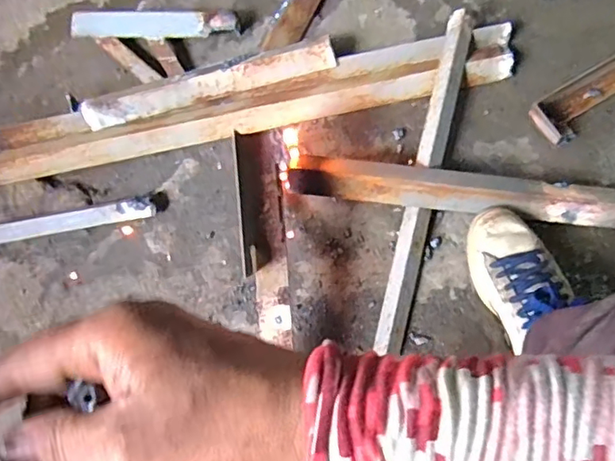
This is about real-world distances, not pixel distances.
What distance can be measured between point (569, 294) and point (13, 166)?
780 mm

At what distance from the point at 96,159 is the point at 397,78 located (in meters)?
0.45

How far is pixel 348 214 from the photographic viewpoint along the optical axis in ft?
2.53

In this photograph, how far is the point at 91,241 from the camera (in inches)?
32.40

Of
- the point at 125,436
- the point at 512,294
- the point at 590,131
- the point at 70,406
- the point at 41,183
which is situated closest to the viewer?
the point at 125,436

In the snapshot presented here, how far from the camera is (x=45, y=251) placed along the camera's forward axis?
32.53 inches

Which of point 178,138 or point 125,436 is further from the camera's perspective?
point 178,138

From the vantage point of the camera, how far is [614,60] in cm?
79.9

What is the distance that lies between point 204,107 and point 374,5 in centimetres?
30.6

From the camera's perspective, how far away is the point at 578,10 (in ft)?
2.73

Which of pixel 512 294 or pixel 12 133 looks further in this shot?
pixel 12 133

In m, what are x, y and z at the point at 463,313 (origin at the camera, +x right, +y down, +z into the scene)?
(0.207, 0.109, 0.724)

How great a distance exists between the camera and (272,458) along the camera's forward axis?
20.3cm

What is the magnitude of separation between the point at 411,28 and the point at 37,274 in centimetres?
65.0

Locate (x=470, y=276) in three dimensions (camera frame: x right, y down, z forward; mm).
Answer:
(214, 60, 718)

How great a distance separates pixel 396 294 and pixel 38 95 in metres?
0.64

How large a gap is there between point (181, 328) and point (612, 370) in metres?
0.16

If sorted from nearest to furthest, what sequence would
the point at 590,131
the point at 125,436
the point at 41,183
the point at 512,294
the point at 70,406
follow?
the point at 125,436, the point at 70,406, the point at 512,294, the point at 590,131, the point at 41,183

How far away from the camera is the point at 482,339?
28.09 inches

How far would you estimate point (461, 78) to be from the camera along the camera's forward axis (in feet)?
2.54

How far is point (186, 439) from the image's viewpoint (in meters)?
0.20

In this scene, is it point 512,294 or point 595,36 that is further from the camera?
point 595,36

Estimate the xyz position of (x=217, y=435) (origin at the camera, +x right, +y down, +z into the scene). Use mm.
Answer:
(-31, 72, 199)
